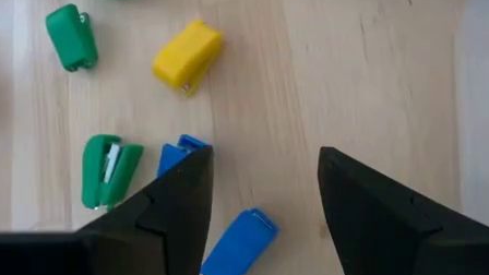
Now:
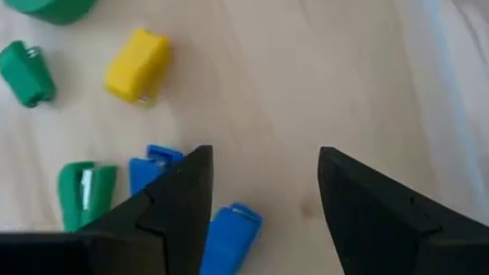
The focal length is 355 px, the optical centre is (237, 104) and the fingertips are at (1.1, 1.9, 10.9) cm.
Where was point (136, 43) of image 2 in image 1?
[192, 34]
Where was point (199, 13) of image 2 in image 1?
[257, 16]
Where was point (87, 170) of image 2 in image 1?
[116, 145]
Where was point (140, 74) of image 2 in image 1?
[189, 64]
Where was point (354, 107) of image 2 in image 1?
[394, 135]
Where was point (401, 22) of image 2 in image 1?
[457, 66]
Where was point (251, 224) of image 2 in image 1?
[268, 232]
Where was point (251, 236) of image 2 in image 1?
[265, 243]
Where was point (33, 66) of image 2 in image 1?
[81, 31]
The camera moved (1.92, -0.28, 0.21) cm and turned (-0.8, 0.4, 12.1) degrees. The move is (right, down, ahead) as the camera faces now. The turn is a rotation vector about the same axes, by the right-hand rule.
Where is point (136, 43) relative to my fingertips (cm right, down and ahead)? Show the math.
Same point in image 1: (192, 34)
Lens distortion: small
With the camera's turn undone = (192, 34) rotated by (0.8, -0.4, -12.1) degrees = (175, 40)
Parallax in x = 175 − 136 = 39 px
Pixels from centre = 175 − 237 = -62 px
Depth = (focal length × move right − pixels from centre × move ahead) / parallax = (355 × 1.92 − (-62) × 0.21) / 39 = (681.6 − (-13.02)) / 39 = 694.62 / 39 = 17.8 cm
Right of the camera = (x − centre x) × depth / focal length = (136 − 237) × 17.8 / 355 = -5.1 cm
Down from the camera = (y − centre y) × depth / focal length = (43 − 104) × 17.8 / 355 = -3.1 cm
Offset = (right, down, depth) − fingertips = (-5.1, -3.1, 17.8) − (1.1, 1.9, 10.9) = (-6.2, -5.0, 6.9) cm
Would the fingertips close on that exact spot? no
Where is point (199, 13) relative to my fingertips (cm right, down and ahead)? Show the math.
Same point in image 1: (257, 16)
Lens distortion: small
With the camera's turn undone = (257, 16) rotated by (0.8, -0.4, -12.1) degrees = (235, 9)
Parallax in x = 235 − 199 = 36 px
Pixels from centre = 235 − 237 = -2 px
Depth = (focal length × move right − pixels from centre × move ahead) / parallax = (355 × 1.92 − (-2) × 0.21) / 36 = (681.6 − (-0.42)) / 36 = 682.02 / 36 = 18.9 cm
Right of the camera = (x − centre x) × depth / focal length = (199 − 237) × 18.9 / 355 = -2.0 cm
Down from the camera = (y − centre y) × depth / focal length = (13 − 104) × 18.9 / 355 = -4.8 cm
Offset = (right, down, depth) − fingertips = (-2.0, -4.8, 18.9) − (1.1, 1.9, 10.9) = (-3.1, -6.7, 8.0) cm
Would the fingertips close on that exact spot? no
